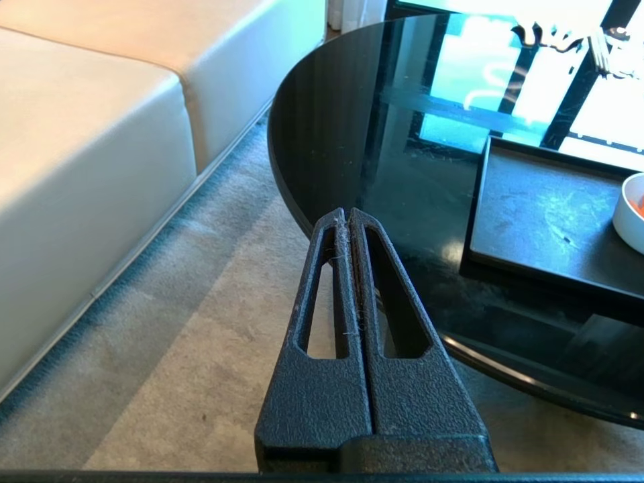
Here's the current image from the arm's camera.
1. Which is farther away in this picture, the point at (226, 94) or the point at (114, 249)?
The point at (226, 94) is more distant.
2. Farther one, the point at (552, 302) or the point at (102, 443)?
It's the point at (102, 443).
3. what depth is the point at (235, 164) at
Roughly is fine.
The depth is 134 centimeters.
